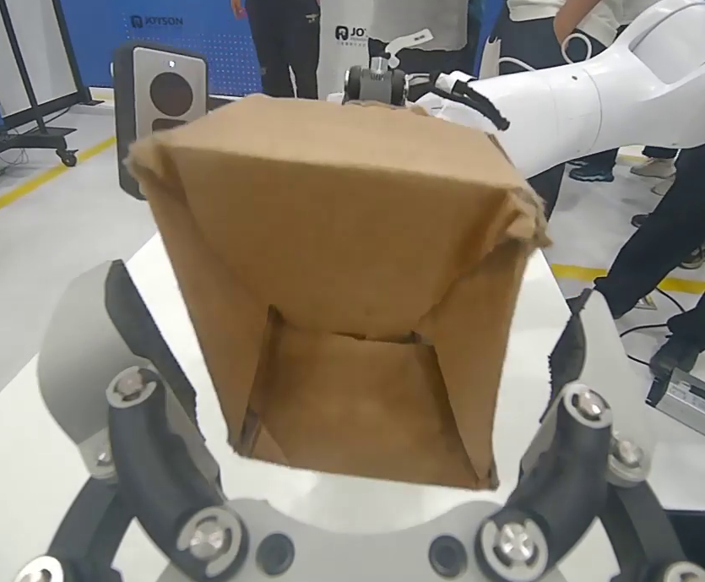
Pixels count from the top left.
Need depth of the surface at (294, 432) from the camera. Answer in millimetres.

108 mm from the camera.

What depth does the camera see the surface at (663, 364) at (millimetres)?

The depth is 1201 mm.

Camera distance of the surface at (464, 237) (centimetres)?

Its depth is about 7.2 cm.

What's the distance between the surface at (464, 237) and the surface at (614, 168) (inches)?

~124.4 in

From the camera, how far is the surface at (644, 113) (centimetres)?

Estimated at 30.6 cm.

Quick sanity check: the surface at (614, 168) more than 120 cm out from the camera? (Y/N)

Y.

